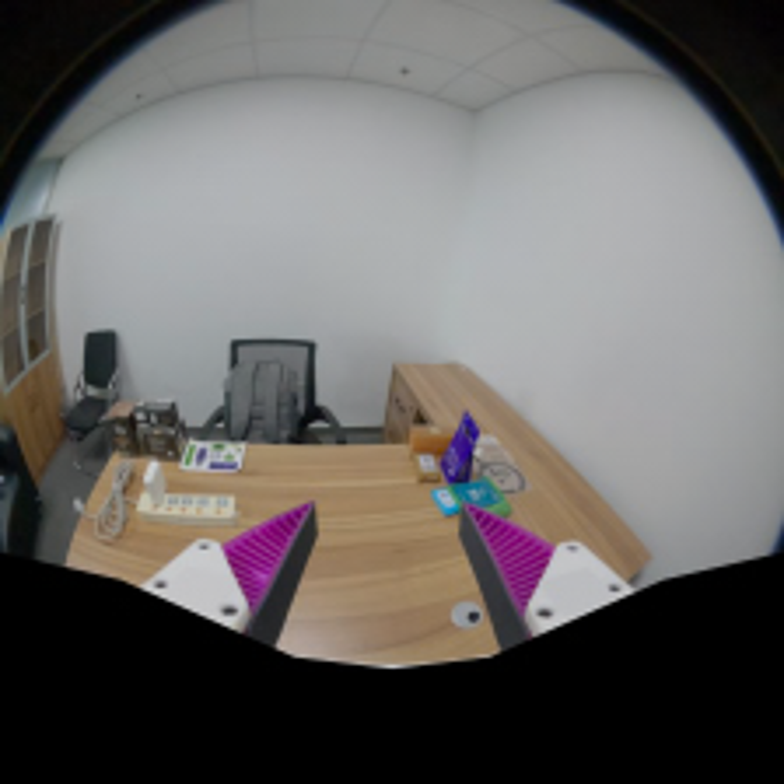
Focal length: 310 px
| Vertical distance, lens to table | 564 millimetres. |
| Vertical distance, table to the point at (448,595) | 0 millimetres. |
